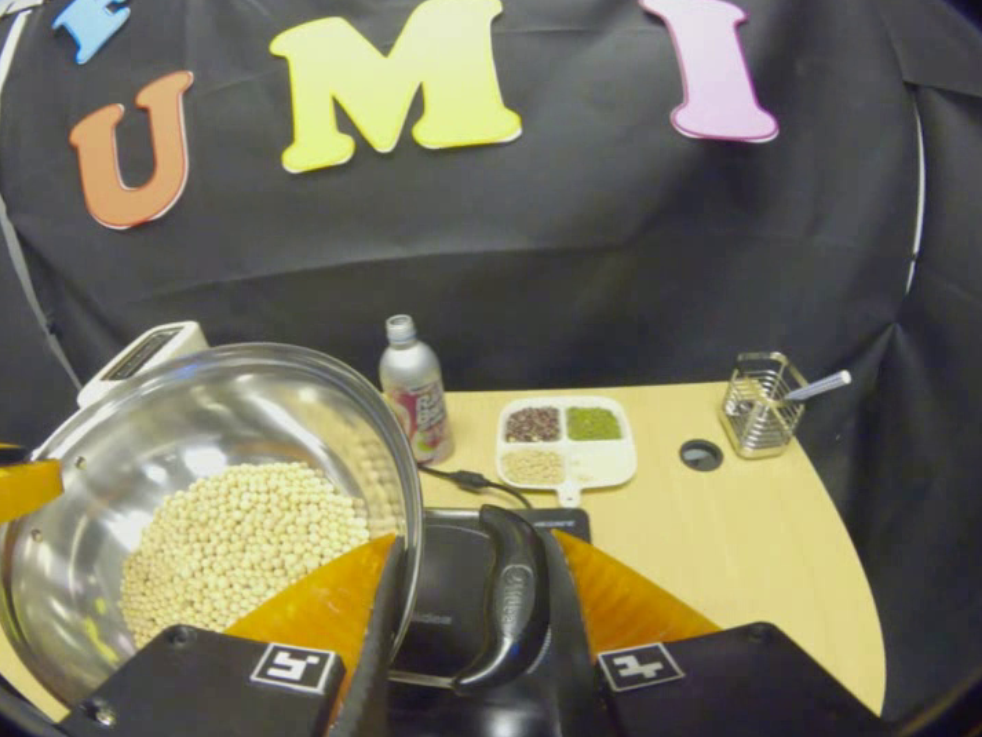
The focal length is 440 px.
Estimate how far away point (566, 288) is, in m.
0.654
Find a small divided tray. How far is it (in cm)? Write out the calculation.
Position in the image: (599, 462)
Opposite edges: (496, 451), (634, 451)
Size in the image = 634 − 496 = 138 px
Real size ≈ 16.0 cm
Depth = focal length × real size ÷ size in the image = 440 × 16.0 ÷ 138 = 51.0 cm
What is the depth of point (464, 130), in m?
0.548
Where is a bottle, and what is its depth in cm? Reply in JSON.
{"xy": [409, 358], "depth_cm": 44.7}
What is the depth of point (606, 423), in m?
0.520
